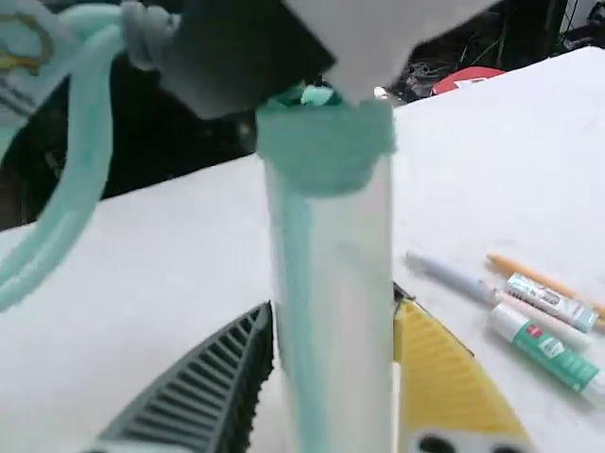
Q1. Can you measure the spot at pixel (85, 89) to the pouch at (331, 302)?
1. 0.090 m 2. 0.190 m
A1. 1. 0.090 m

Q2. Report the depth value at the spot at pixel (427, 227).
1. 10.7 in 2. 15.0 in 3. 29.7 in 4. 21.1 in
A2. 2. 15.0 in

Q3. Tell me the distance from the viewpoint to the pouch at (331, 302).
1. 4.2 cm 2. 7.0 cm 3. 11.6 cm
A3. 3. 11.6 cm

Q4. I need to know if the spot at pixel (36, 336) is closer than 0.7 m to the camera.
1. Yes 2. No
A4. 1. Yes

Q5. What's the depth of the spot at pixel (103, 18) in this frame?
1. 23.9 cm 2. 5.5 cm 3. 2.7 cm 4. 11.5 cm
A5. 4. 11.5 cm

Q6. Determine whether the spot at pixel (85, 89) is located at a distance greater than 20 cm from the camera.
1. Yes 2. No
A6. 2. No

